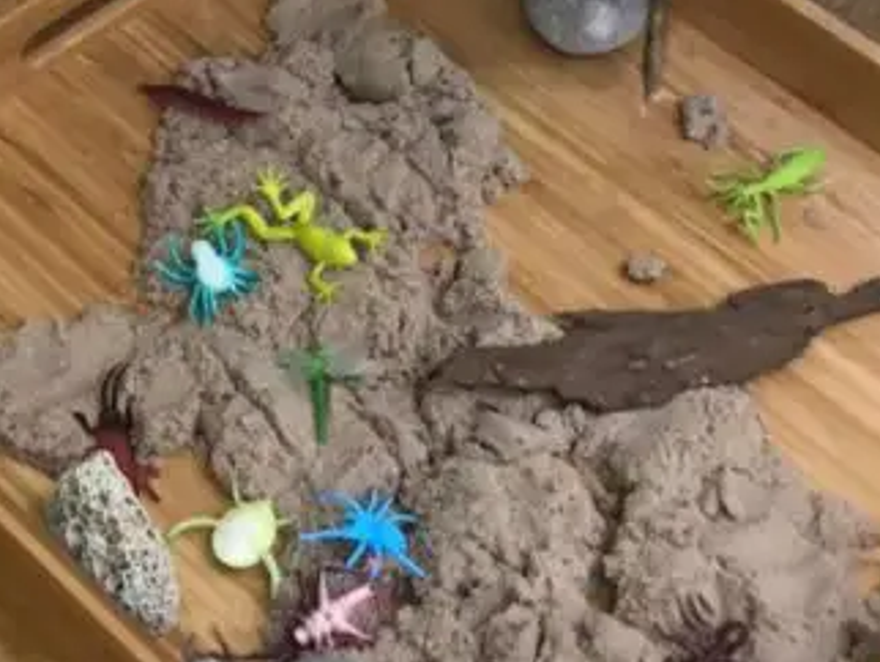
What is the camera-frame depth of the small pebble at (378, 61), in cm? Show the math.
Edge pixels: (376, 21), (375, 103)
Actual size across the view ≈ 3.9 cm
Size in pixels = √((376 − 375)² + (103 − 21)²) = 82 px
Focal length ≈ 2130 px
Distance from the camera = focal length × actual size / size in pixels = 2130 × 3.9 / 82 = 101.3 cm
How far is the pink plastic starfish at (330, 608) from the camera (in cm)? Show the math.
Edge pixels: (295, 623), (377, 622)
Actual size across the view ≈ 3.2 cm
Size in pixels = √((377 − 295)² + (623 − 622)²) = 82 px
Distance from the camera = focal length × actual size / size in pixels = 2130 × 3.2 / 82 = 83.1 cm
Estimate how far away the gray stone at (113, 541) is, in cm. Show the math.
Edge pixels: (67, 467), (172, 629)
Actual size across the view ≈ 7.6 cm
Size in pixels = √((172 − 67)² + (629 − 467)²) = 193 px
Distance from the camera = focal length × actual size / size in pixels = 2130 × 7.6 / 193 = 83.9 cm
